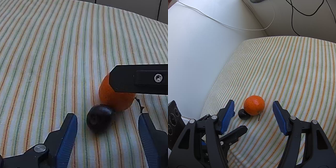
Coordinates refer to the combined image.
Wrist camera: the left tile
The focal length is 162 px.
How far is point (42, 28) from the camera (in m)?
0.194
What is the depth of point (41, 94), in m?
0.134
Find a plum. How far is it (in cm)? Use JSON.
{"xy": [99, 118], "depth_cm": 12.0}
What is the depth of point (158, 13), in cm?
48.7
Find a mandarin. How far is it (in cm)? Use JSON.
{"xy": [114, 96], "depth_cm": 12.9}
